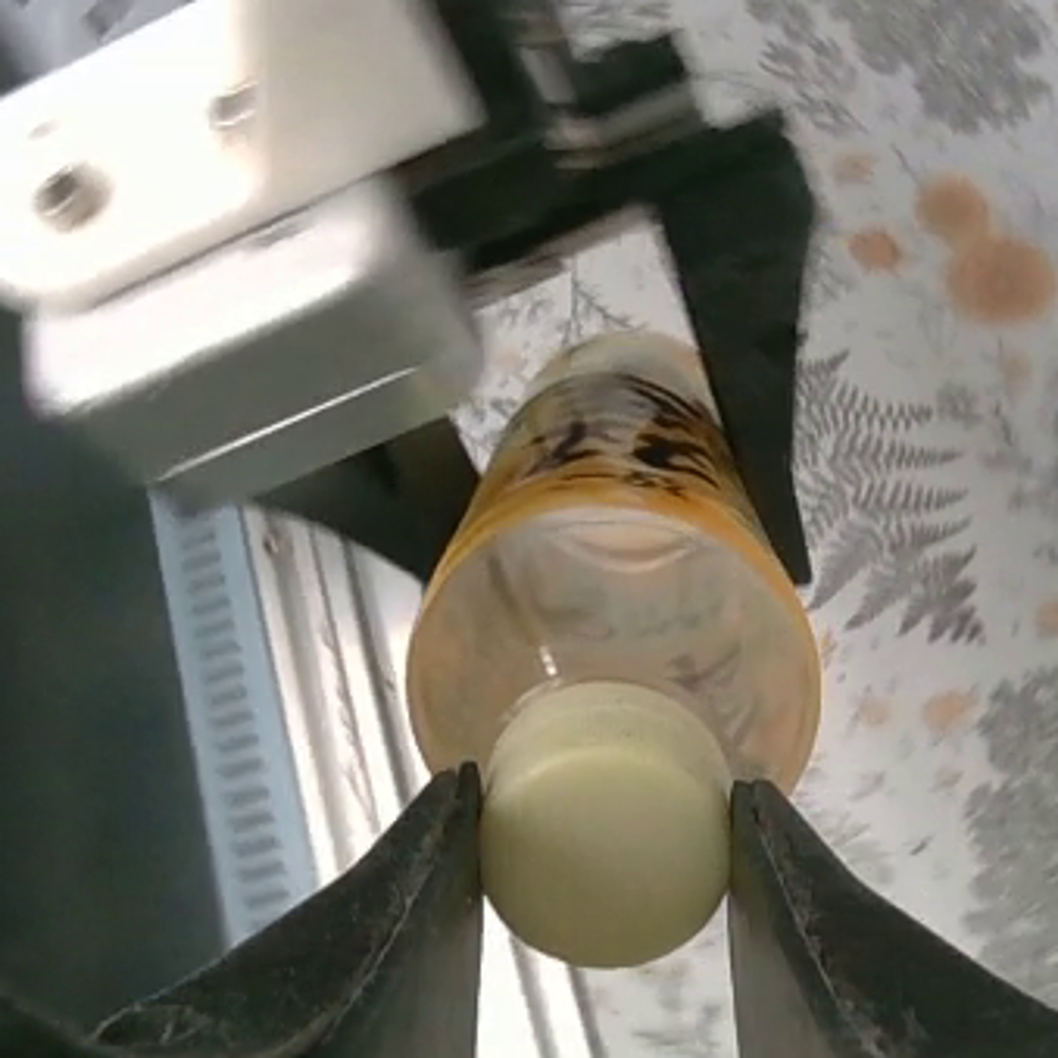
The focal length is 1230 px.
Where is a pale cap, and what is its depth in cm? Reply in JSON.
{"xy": [597, 822], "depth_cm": 12.4}
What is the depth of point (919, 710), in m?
0.481
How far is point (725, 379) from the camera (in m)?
0.209
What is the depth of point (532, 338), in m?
0.553
